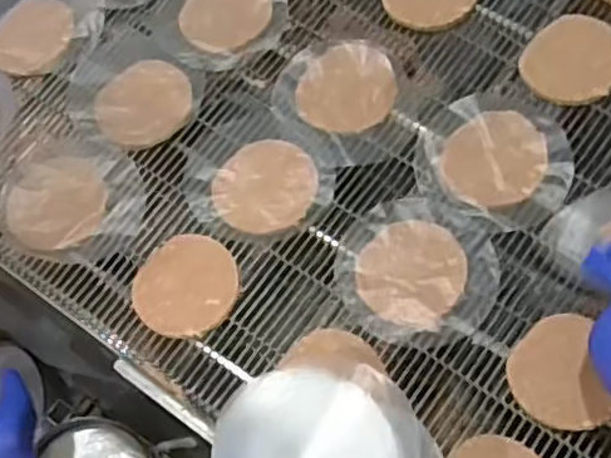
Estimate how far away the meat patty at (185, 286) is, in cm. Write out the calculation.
Endpoints: (131, 286), (240, 286)
Real span ~ 8.7 cm
Span in the image = 240 - 131 = 109 px
Focal length ~ 760 px
Distance = focal length * real span / span in the image = 760 * 8.7 / 109 = 60.7 cm
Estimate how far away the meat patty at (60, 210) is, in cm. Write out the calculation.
Endpoints: (0, 205), (107, 205)
Real span ~ 9.1 cm
Span in the image = 107 - 0 = 107 px
Distance = focal length * real span / span in the image = 760 * 9.1 / 107 = 64.6 cm
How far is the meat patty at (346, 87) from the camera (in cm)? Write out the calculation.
Endpoints: (295, 88), (398, 87)
Real span ~ 8.8 cm
Span in the image = sqrt((398 - 295)**2 + (88 - 87)**2) = 103 px
Distance = focal length * real span / span in the image = 760 * 8.8 / 103 = 64.9 cm
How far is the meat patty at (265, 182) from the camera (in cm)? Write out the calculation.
Endpoints: (209, 188), (319, 188)
Real span ~ 9.0 cm
Span in the image = 319 - 209 = 110 px
Distance = focal length * real span / span in the image = 760 * 9.0 / 110 = 62.2 cm
